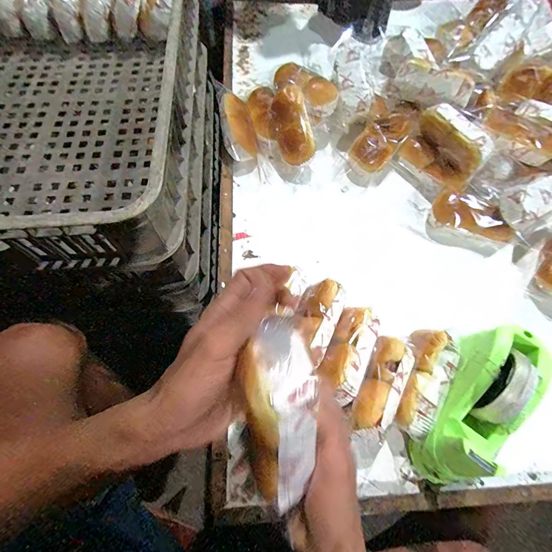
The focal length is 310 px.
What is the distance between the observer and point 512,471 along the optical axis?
1.320 ft

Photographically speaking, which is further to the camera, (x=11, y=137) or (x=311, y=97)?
(x=311, y=97)

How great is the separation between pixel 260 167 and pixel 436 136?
32.8 cm

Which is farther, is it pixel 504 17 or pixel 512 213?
pixel 504 17

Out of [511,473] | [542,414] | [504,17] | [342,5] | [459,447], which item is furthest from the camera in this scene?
[342,5]

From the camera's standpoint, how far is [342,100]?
60.5 cm

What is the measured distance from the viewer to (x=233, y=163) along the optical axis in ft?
1.933

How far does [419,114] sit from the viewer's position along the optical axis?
1.947 feet

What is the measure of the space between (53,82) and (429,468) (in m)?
0.787

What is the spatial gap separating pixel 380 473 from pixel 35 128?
0.675 meters

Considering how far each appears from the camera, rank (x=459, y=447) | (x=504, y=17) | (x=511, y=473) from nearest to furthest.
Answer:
(x=459, y=447) < (x=511, y=473) < (x=504, y=17)

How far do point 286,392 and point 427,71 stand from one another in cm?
61.4

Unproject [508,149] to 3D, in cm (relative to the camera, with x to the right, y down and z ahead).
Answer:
(40.9, -22.3, 55.2)

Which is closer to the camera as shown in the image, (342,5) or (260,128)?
(260,128)

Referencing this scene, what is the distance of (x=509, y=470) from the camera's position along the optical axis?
1.323ft

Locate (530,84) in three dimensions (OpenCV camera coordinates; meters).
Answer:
(0.492, -0.369, 0.605)

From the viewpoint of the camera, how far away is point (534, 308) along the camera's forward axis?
51.1cm

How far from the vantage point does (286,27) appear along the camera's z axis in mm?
853

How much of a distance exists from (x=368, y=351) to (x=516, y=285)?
321mm

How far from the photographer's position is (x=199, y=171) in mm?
541

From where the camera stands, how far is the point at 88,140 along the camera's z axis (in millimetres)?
450

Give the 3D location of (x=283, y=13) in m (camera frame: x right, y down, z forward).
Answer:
(0.020, -0.739, 0.881)

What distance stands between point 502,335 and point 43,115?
0.700 metres
